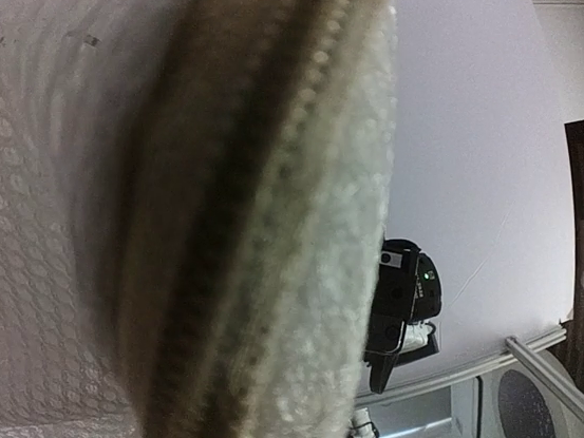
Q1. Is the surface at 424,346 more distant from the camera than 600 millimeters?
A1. No.

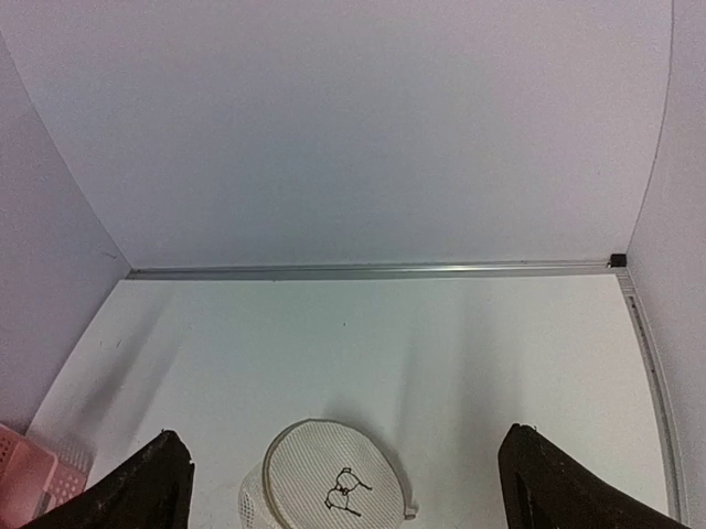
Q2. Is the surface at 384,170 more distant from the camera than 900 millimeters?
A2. No.

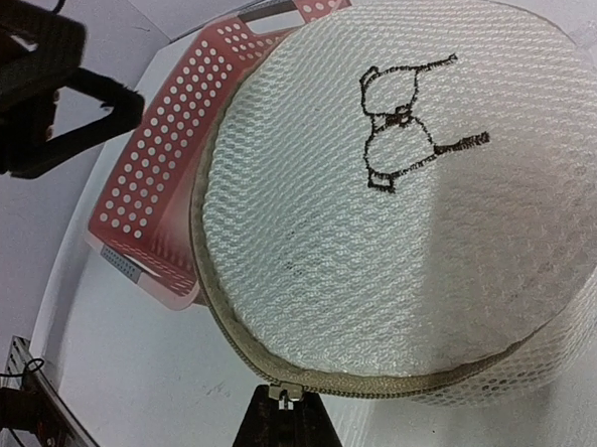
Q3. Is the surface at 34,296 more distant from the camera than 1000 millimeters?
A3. No.

